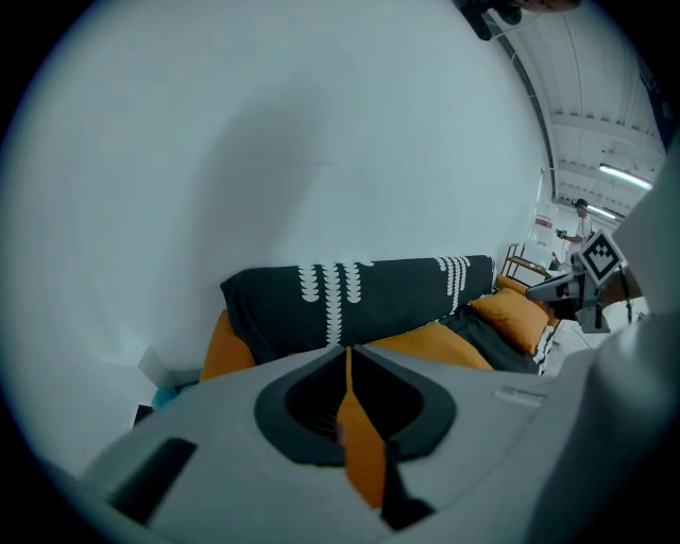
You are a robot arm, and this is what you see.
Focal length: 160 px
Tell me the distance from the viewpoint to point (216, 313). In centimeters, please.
Looks like 38.8 centimeters.
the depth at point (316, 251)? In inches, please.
About 17.7 inches from the camera.
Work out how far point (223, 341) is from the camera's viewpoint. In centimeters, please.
Depth: 29.4 centimeters.
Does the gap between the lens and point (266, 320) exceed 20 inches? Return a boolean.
false
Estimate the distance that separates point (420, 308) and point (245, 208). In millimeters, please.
The distance is about 678 millimeters.
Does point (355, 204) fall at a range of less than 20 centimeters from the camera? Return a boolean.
false
